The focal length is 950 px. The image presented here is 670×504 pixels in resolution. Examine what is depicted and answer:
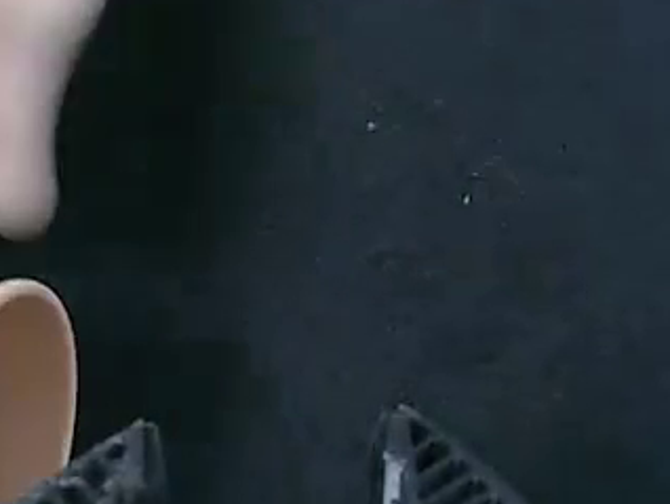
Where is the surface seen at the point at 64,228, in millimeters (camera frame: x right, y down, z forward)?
(-66, -6, 229)

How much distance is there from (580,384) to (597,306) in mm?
21

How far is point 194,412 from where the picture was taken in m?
0.208

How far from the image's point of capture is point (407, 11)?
0.272 m

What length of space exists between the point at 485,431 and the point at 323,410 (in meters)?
0.035

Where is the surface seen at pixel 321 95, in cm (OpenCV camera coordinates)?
(-0.4, -4.1, 25.5)

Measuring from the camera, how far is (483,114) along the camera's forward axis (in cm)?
25.7

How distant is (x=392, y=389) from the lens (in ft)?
0.699

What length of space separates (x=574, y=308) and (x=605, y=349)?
12 millimetres

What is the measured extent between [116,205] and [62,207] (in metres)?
0.014

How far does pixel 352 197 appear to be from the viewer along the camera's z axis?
240mm

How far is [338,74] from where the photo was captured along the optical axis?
0.850ft

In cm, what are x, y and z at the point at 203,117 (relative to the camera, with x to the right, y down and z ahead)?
(-3.4, -3.5, 24.7)

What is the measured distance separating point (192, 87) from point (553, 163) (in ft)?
0.308

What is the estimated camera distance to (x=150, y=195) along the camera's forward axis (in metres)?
0.235

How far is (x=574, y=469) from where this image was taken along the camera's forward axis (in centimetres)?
20.7

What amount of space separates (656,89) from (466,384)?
0.102 metres

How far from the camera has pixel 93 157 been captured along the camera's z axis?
0.240 m
